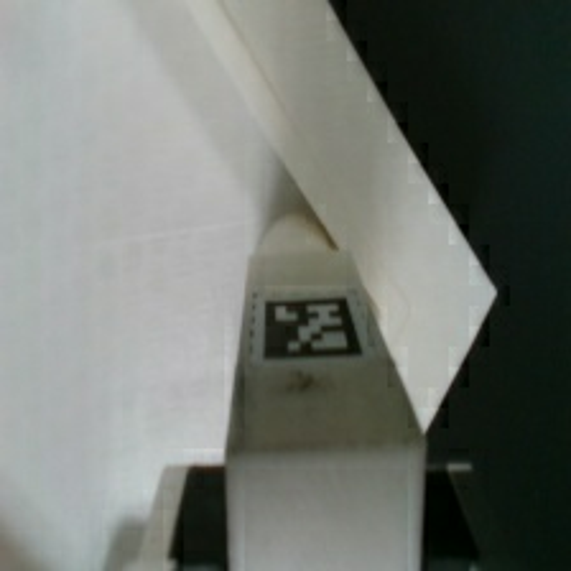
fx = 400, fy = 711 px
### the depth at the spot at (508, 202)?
That's 15.4 cm.

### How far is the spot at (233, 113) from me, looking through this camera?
The spot at (233, 113) sits about 14.4 cm away.

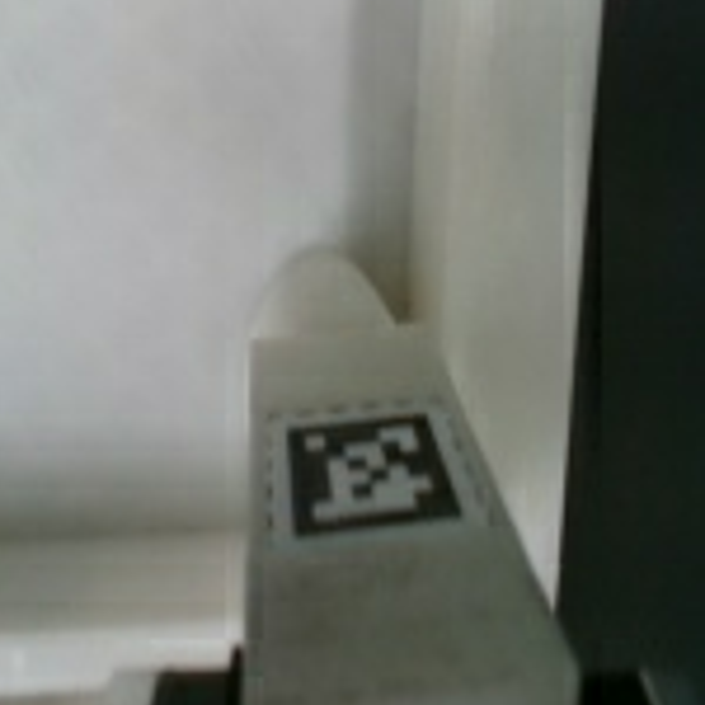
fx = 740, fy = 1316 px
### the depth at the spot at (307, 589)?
That's 7.3 cm.

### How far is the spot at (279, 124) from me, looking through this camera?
The spot at (279, 124) sits about 15.4 cm away.

